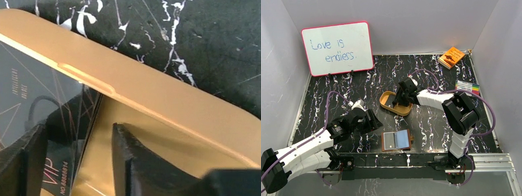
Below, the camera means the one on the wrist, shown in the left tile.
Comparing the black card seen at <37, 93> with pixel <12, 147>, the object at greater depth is the black card seen at <37, 93>.
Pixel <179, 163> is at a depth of 0.15 m.
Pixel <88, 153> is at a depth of 0.17 m.
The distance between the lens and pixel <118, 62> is 0.13 m.
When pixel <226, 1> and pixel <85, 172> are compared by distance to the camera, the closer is pixel <226, 1>.
